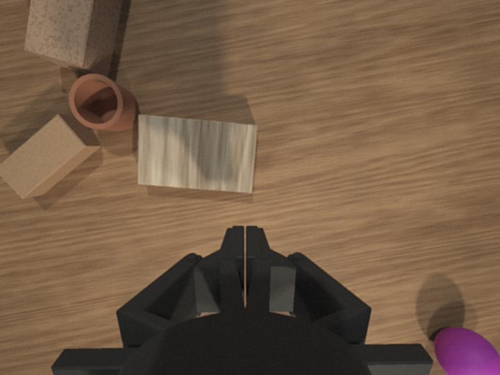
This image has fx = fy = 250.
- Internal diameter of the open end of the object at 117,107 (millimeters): 26
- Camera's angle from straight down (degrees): 9
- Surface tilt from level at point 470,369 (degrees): 37
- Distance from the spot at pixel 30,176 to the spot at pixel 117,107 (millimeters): 78
